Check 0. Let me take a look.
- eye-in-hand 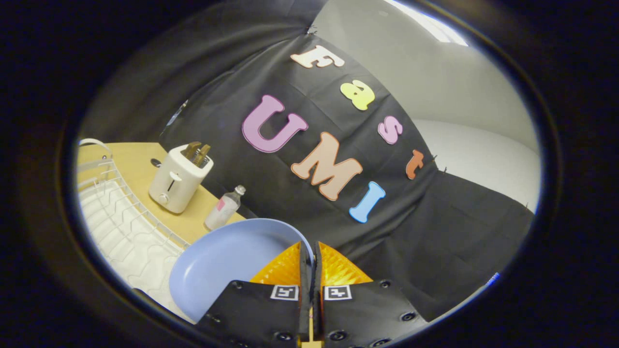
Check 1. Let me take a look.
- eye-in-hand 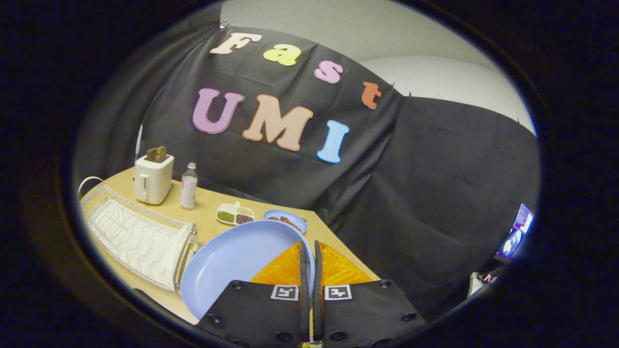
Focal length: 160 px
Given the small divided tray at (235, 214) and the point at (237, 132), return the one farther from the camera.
point at (237, 132)

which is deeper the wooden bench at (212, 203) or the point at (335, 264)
wooden bench at (212, 203)

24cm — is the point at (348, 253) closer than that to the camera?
Nope.

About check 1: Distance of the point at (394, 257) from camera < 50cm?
Nope.

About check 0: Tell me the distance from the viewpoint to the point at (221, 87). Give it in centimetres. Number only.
64.1

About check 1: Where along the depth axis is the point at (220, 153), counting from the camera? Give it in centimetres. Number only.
77.2

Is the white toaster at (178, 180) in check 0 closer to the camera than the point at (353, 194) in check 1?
Yep.

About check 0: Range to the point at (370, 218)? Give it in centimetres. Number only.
96.5

